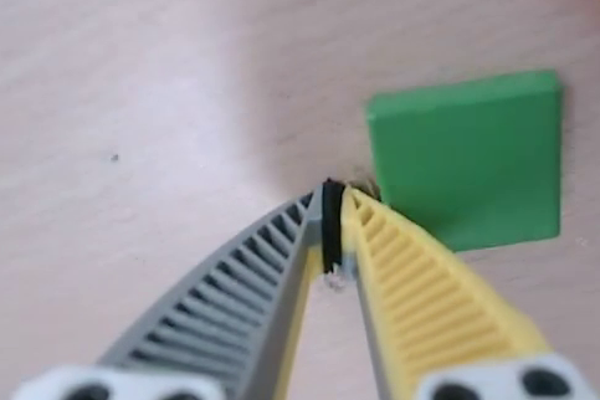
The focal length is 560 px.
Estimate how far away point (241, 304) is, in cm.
8.9
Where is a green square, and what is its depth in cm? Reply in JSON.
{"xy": [468, 150], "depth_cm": 11.7}
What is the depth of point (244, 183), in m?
0.119
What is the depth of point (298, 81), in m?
0.108
